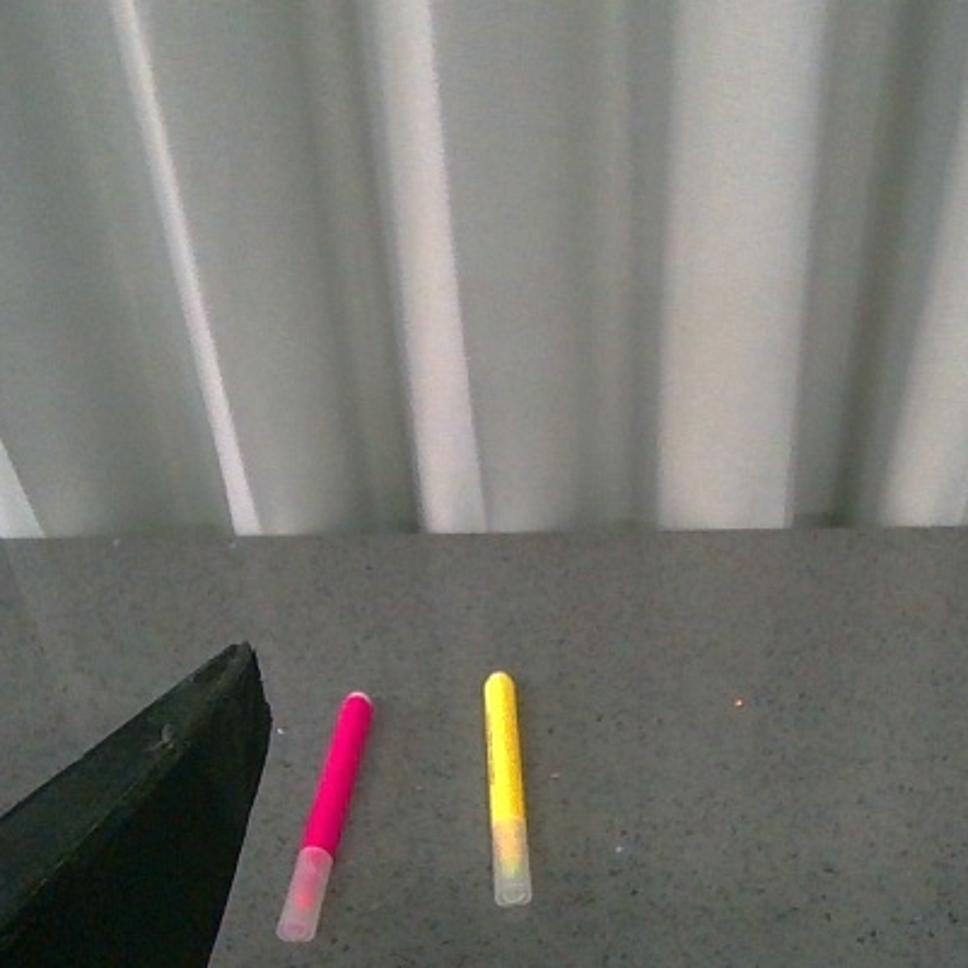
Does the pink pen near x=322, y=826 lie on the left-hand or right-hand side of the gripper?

Left.

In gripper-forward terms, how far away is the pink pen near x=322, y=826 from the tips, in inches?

8.4 inches.

